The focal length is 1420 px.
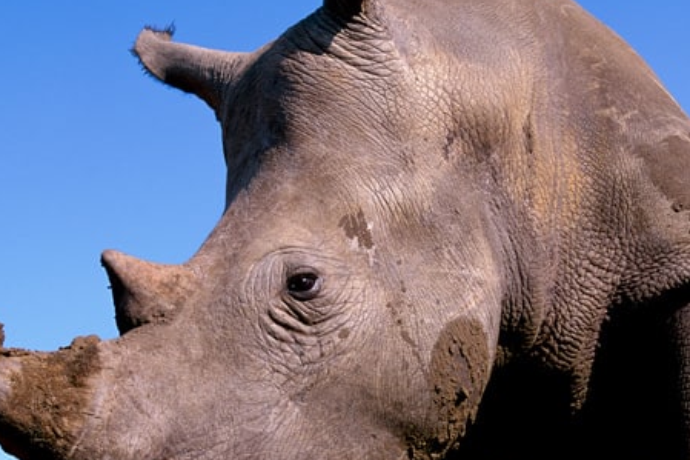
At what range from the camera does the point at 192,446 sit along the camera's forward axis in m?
3.42

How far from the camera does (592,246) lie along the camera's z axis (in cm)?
449

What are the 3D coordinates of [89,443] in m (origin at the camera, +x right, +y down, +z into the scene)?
(-0.60, 0.50, 3.29)

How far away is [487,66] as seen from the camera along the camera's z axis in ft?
14.5

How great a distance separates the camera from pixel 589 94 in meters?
4.68

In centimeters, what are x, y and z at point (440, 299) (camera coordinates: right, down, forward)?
(26, 19, 396)

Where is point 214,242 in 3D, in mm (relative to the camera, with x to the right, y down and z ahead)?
(-360, 34, 3909)

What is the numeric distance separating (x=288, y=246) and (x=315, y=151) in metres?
0.36

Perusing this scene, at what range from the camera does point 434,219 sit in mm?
4063

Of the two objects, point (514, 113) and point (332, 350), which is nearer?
point (332, 350)

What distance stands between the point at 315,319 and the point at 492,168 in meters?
0.88

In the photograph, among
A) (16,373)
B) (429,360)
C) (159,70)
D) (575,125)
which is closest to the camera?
(16,373)

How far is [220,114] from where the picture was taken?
4.96 metres

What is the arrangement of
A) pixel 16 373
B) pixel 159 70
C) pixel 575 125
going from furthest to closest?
pixel 159 70 → pixel 575 125 → pixel 16 373

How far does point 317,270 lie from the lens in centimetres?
380

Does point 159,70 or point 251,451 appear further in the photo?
point 159,70

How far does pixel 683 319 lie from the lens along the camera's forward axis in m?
4.39

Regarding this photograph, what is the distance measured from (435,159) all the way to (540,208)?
433 mm

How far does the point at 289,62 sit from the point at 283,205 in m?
0.55

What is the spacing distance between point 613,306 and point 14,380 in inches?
80.4

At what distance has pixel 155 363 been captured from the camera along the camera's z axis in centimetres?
349

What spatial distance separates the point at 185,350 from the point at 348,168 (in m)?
0.77
